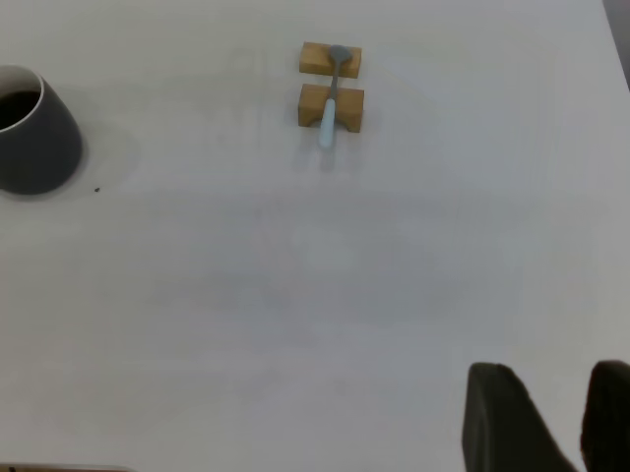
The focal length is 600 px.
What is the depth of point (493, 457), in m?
0.087
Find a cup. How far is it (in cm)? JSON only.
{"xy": [34, 144], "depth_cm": 50.8}
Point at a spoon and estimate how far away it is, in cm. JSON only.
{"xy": [331, 124], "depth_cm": 56.9}
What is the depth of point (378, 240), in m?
0.531
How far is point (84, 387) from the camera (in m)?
0.465
